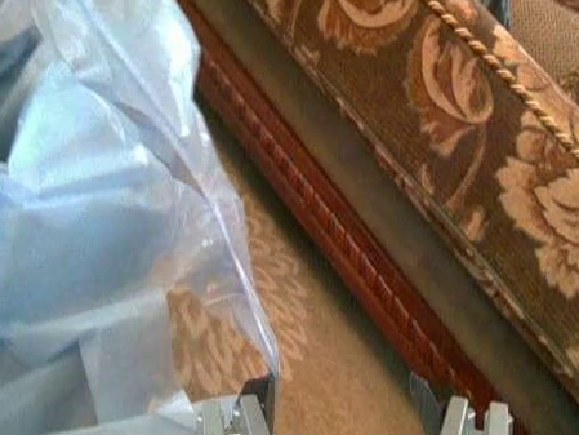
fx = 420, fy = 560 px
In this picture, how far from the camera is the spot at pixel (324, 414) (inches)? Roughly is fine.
About 25 in
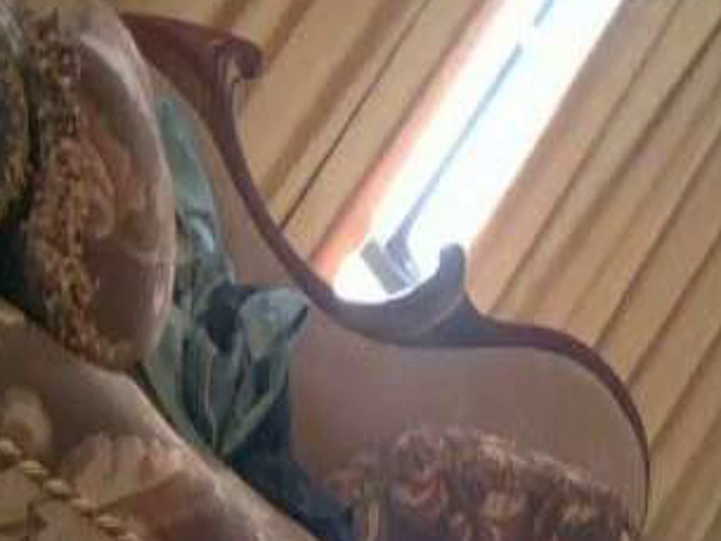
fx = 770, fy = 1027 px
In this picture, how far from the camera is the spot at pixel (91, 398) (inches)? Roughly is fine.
About 29 in
